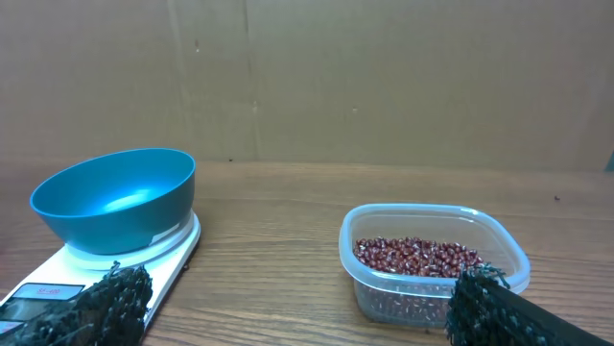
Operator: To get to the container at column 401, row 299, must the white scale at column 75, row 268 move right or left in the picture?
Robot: right
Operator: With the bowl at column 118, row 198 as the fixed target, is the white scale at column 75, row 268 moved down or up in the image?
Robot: up
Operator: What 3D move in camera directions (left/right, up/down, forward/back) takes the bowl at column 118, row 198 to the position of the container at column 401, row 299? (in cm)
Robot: right: 33.2, then down: 6.8, then back: 16.7
